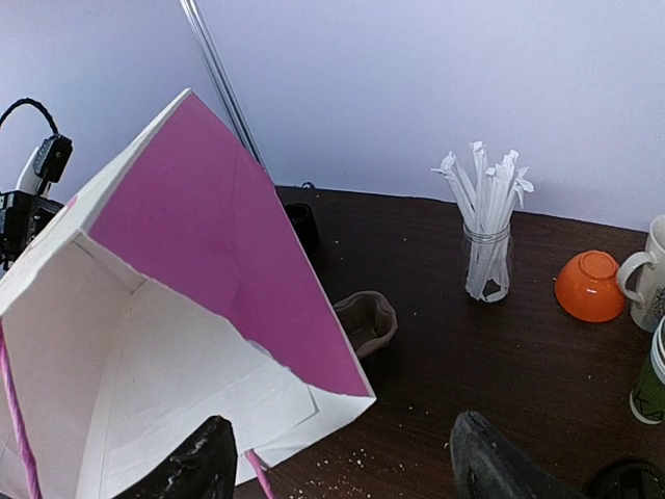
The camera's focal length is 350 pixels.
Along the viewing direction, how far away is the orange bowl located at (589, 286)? 38.6 cm
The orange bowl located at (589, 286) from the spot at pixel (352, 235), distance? 44.7 cm
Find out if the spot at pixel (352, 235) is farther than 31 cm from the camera yes
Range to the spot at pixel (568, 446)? 28.7 cm
